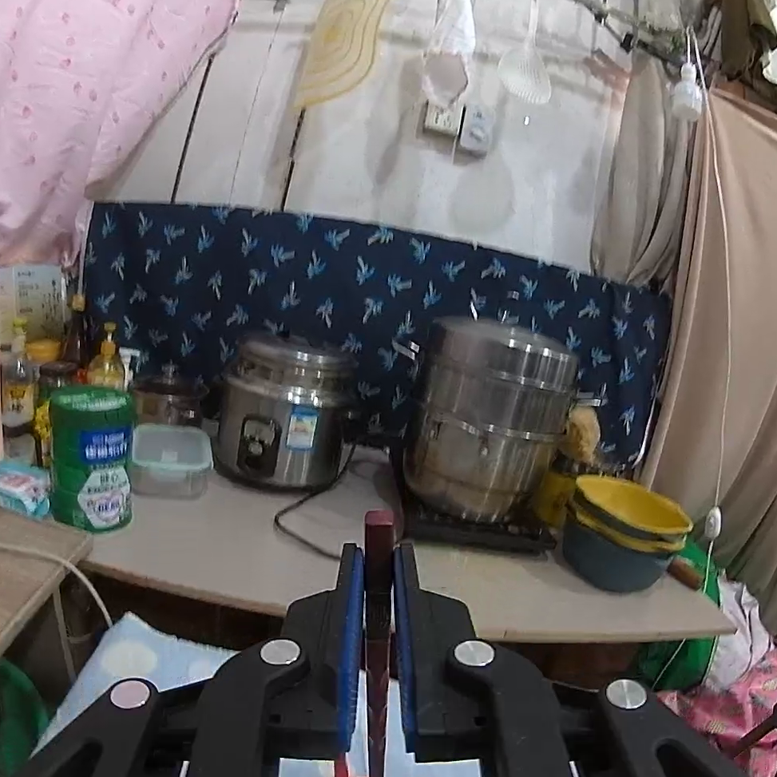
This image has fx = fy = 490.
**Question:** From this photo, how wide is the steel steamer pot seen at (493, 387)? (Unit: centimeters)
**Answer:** approximately 25.3 cm

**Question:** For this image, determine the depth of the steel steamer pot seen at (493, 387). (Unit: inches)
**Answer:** approximately 29.4 in

